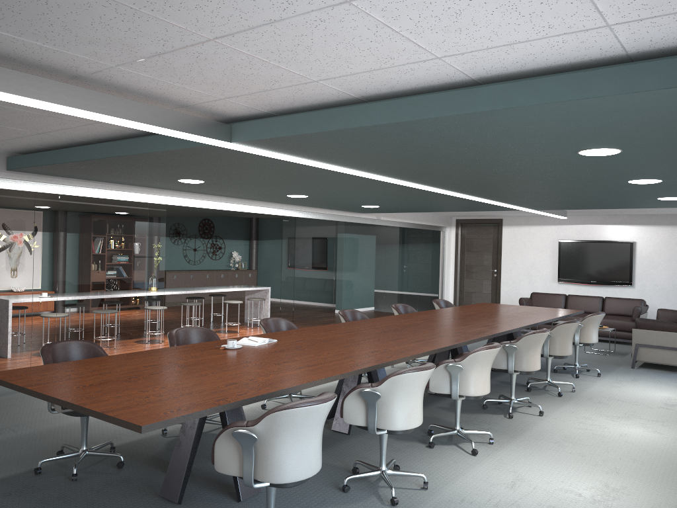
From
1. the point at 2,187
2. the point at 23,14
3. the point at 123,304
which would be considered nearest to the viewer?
the point at 23,14

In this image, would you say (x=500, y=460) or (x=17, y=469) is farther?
(x=500, y=460)

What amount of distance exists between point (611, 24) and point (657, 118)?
2.72 feet

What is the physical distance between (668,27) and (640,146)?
1.43 metres

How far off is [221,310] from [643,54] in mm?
11529

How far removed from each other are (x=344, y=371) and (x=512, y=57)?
1.91 metres

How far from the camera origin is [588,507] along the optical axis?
3.30 m

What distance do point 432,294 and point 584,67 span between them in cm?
993

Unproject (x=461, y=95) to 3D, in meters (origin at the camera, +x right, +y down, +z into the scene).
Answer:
(0.56, -0.72, 2.65)

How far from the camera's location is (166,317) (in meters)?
11.4

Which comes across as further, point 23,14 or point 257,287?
point 257,287

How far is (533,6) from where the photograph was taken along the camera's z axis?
1863 millimetres

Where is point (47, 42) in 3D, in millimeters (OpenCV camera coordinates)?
(-1152, -837, 2324)

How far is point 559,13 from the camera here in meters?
1.91

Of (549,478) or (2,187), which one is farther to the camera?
(2,187)

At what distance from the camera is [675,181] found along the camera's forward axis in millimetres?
4732

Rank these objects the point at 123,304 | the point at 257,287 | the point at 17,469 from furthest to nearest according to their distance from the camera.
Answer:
the point at 257,287
the point at 123,304
the point at 17,469

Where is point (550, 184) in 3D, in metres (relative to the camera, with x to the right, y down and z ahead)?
(1.87, -0.61, 5.18)

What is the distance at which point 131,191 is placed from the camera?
20.7 feet

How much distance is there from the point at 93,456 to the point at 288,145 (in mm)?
2288

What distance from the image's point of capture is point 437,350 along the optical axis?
14.0 ft

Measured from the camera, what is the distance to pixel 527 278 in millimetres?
11700

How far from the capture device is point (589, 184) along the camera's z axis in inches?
199
